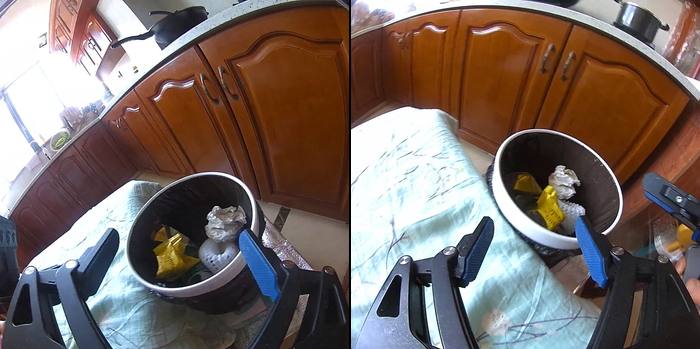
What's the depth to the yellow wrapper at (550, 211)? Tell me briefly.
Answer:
211 mm.
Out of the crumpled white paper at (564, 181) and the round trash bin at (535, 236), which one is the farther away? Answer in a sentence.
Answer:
The crumpled white paper lies farther out.
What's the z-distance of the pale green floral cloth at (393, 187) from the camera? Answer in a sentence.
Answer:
It's 172 mm away.
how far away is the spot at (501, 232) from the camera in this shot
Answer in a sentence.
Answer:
It's roughly 177 mm from the lens.
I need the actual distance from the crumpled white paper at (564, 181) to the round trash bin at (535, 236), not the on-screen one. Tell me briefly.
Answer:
roughly 141 mm
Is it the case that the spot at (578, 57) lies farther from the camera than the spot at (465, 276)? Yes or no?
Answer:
Yes.
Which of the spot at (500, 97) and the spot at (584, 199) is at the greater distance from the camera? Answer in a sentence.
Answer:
My answer is the spot at (500, 97).
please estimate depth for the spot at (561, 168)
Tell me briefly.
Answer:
About 300 mm from the camera.
